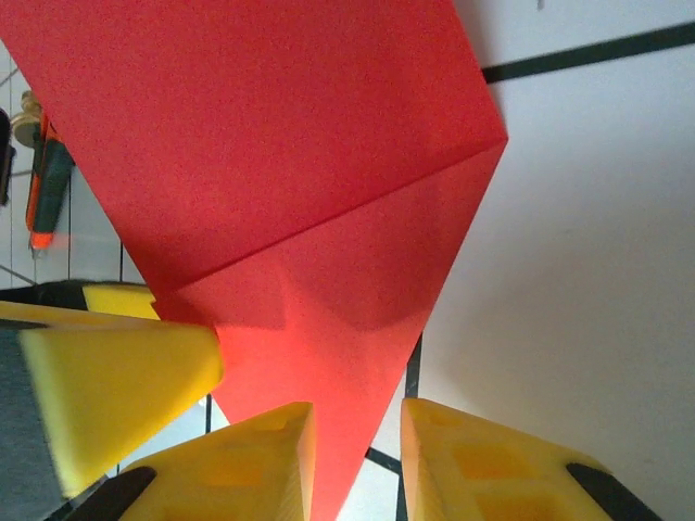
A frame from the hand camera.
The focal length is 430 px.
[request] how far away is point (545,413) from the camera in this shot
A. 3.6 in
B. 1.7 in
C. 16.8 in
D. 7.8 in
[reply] A
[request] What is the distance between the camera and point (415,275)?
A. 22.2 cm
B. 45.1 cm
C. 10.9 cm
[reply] C
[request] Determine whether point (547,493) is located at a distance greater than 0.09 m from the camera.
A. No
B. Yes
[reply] A
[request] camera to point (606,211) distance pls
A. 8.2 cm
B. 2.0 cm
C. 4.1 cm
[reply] A
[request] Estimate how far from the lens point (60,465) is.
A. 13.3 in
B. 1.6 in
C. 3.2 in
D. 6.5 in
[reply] C
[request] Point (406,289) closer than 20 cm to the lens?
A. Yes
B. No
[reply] A
